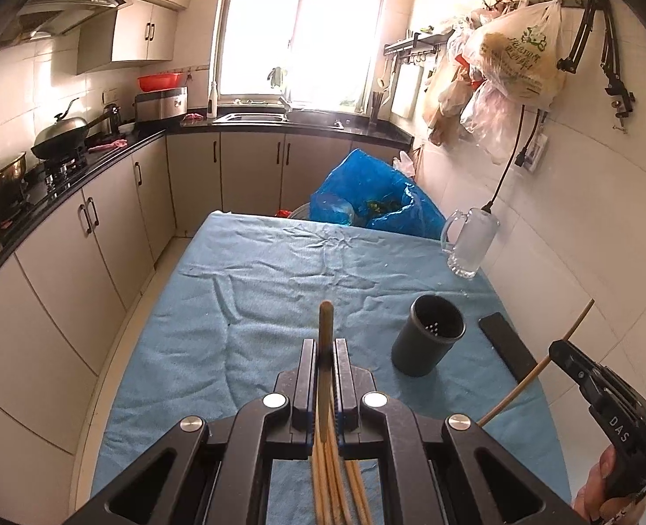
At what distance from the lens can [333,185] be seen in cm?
82.6

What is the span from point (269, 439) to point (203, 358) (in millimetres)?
319

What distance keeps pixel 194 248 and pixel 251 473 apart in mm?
536

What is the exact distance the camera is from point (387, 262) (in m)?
0.579

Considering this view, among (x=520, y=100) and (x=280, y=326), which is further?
(x=520, y=100)

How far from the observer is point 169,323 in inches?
14.32

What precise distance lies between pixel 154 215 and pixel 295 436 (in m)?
1.627

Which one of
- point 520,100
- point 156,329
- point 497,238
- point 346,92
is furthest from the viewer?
point 346,92

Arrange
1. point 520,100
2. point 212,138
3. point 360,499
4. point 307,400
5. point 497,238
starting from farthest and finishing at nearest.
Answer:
point 212,138 > point 497,238 > point 520,100 > point 360,499 > point 307,400

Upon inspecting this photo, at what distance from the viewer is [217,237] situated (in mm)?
556

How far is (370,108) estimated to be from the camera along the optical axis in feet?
5.568

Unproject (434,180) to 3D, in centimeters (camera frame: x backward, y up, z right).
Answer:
(-112.2, 38.2, 50.7)

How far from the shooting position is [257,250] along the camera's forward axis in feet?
1.779

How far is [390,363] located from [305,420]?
33.8cm

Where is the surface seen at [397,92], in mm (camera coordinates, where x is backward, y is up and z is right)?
(-1481, 1132, 487)

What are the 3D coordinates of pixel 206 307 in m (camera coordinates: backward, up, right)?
(-0.405, -0.071, -0.189)

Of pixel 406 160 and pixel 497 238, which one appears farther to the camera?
pixel 406 160

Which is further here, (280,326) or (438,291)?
(438,291)

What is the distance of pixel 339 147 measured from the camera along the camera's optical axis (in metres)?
1.410

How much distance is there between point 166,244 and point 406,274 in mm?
1566

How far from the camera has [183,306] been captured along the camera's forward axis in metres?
0.396

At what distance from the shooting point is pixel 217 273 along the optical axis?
18.52 inches

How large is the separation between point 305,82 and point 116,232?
1.607 m
